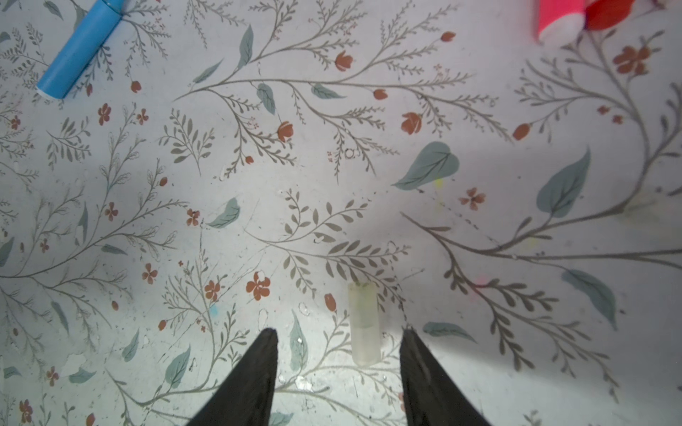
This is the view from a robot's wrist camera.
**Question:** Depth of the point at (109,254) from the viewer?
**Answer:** Close to 0.189 m.

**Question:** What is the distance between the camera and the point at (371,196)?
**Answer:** Roughly 0.135 m.

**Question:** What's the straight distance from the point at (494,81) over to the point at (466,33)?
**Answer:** Estimated: 0.029 m.

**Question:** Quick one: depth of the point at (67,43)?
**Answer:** 0.201 m.

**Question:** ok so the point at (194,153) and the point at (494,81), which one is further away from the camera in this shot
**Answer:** The point at (194,153), it's more distant.

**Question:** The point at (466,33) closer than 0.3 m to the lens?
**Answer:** yes

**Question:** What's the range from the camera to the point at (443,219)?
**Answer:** Looks like 0.124 m.

